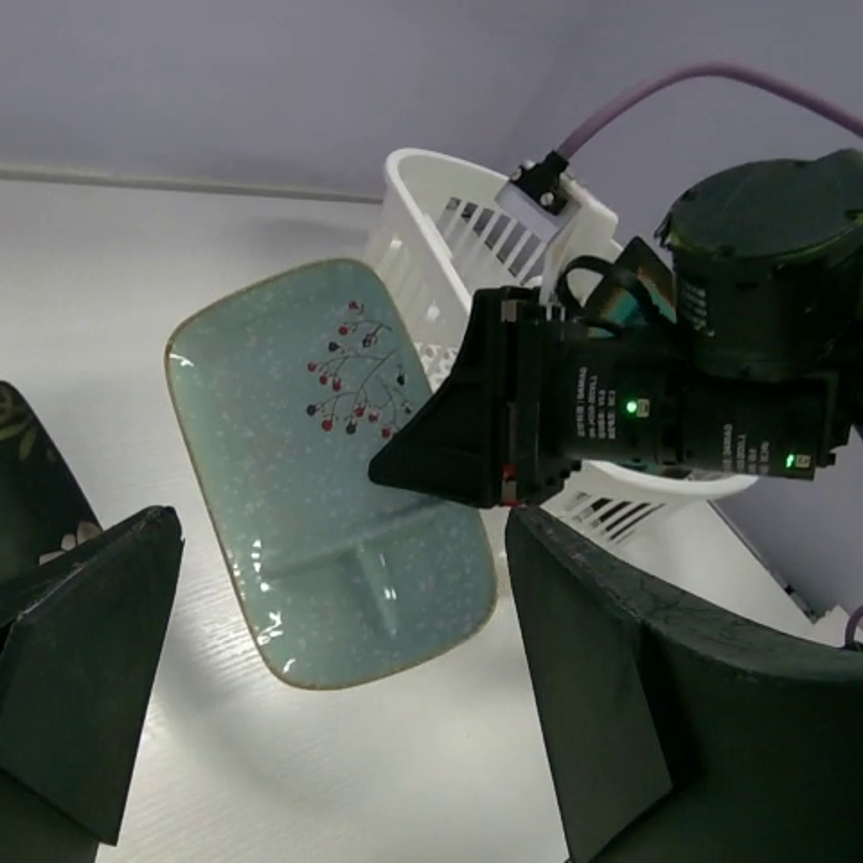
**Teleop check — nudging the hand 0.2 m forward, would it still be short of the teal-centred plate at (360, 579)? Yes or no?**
no

